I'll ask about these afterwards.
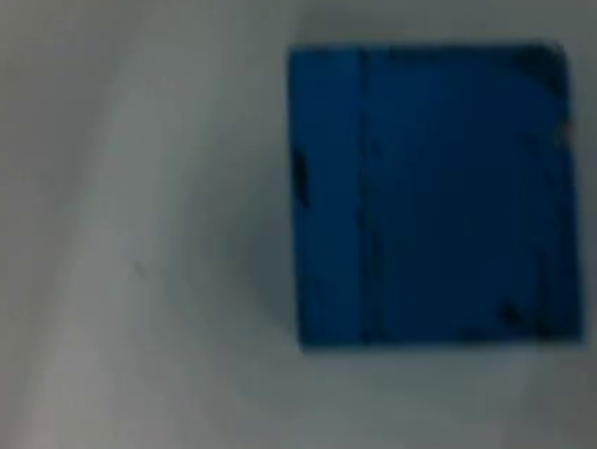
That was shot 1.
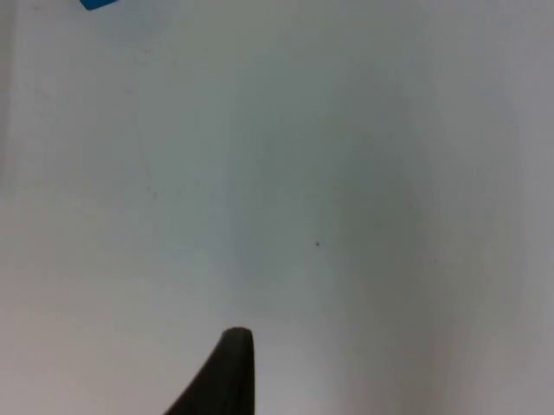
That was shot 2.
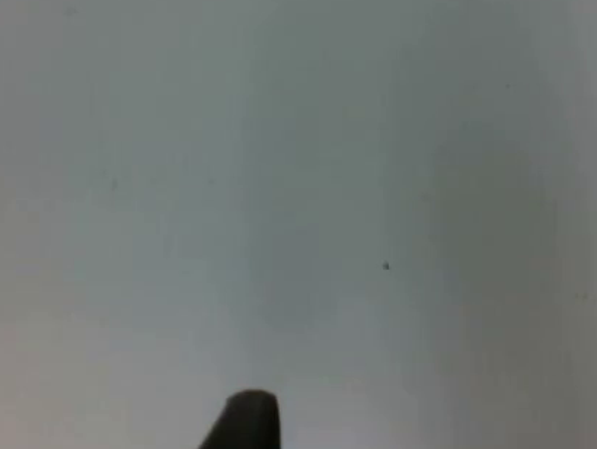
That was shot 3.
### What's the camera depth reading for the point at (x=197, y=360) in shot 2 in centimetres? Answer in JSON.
{"value_cm": 33.0}

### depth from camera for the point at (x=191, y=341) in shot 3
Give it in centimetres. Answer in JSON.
{"value_cm": 34.0}

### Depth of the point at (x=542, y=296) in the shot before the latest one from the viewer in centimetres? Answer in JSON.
{"value_cm": 31.8}

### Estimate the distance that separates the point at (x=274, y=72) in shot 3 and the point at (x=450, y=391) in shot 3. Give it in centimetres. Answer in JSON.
{"value_cm": 14.3}

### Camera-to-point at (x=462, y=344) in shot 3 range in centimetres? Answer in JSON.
{"value_cm": 32.9}

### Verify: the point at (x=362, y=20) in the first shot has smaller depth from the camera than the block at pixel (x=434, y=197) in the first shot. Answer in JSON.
{"value": false}

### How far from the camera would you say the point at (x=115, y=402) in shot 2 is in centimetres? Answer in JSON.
{"value_cm": 32.9}

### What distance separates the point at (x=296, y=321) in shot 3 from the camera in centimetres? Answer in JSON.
{"value_cm": 33.7}

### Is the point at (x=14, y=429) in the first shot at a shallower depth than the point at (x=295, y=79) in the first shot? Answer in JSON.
{"value": false}

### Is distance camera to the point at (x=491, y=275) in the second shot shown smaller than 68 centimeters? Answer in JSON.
{"value": true}

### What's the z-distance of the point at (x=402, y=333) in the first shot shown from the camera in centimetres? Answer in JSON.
{"value_cm": 15.4}

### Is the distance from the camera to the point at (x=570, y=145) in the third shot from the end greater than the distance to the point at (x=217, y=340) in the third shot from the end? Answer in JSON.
{"value": false}

